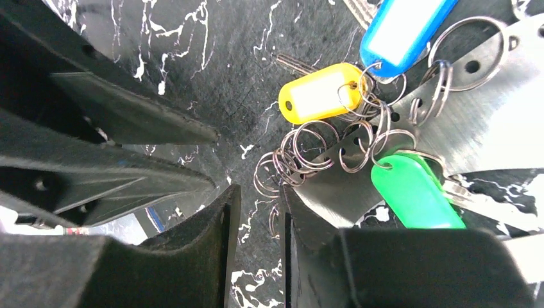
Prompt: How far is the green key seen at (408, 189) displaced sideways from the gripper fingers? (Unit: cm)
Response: 6.3 cm to the right

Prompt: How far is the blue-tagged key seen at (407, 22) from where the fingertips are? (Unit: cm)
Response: 10.0 cm

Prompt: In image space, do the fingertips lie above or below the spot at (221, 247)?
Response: Above

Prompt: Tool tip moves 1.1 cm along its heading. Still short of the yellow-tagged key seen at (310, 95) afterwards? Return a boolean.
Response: True

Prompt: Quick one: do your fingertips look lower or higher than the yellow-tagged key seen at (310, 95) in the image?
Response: Lower

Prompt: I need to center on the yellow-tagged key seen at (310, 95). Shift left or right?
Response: Right

